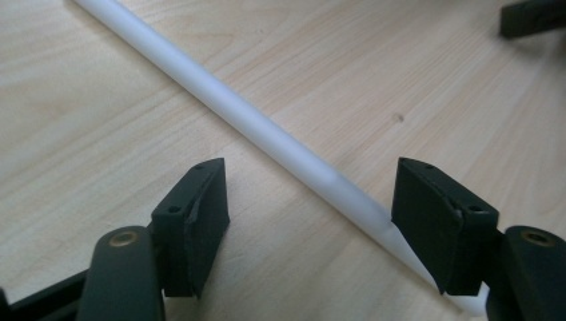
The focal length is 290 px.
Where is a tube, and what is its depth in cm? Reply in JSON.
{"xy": [254, 123], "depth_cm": 12.2}
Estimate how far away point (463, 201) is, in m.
0.069
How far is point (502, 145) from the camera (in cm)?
15.6
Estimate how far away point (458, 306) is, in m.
0.099
